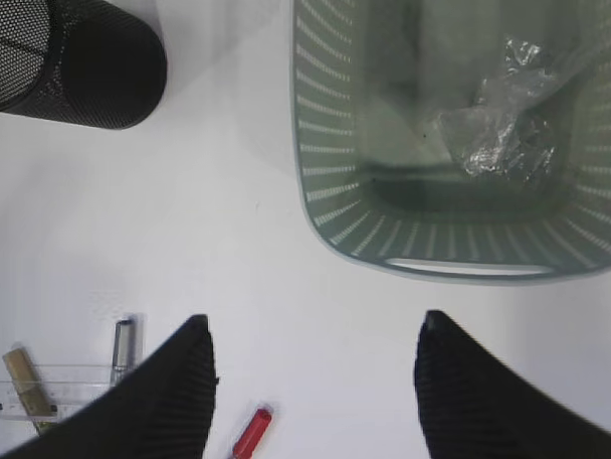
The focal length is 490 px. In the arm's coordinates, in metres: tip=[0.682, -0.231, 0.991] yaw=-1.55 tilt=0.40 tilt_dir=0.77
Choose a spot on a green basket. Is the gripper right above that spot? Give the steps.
Green basket: at (422, 218)
Going straight down, the gripper lands at: (377, 241)
Error right in the image ~ 0.019 m
Error up in the image ~ 0.004 m
Image right, in the arm's axes = (cos(yaw), sin(yaw)) = (cos(-1.55), sin(-1.55)) = (0.021, -1.000)
Image up, in the arm's axes = (-sin(yaw), cos(yaw)) = (1.000, 0.021)
Move = error right * image right + error up * image up = 0.019 * (0.021, -1.000) + 0.004 * (1.000, 0.021) = (0.004, -0.019) m
Target = tip + move = (0.682, -0.231) + (0.004, -0.019) = (0.686, -0.250) m
Distance to move = sqrt(0.004**2 + (-0.019)**2) = 0.019 m
Lined up (within 0.02 m)? 0.019 < 0.02, so yes
